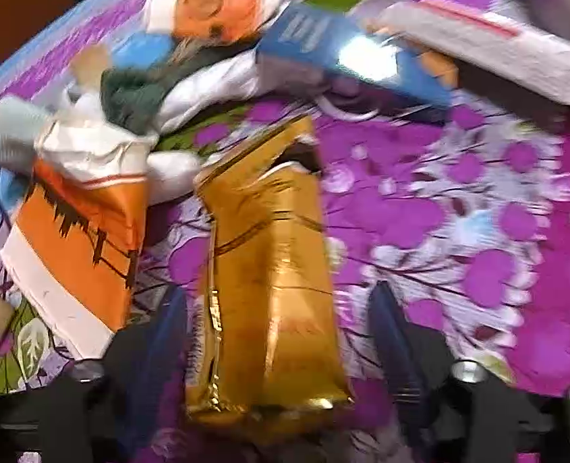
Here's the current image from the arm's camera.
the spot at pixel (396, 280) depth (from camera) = 149 millimetres
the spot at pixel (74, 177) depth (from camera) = 125 millimetres
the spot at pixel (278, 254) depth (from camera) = 121 millimetres
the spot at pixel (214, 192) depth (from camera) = 146 millimetres
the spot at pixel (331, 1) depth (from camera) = 285 millimetres
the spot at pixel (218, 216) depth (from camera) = 145 millimetres
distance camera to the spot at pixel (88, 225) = 146 millimetres
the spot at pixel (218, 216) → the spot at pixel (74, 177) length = 52 millimetres
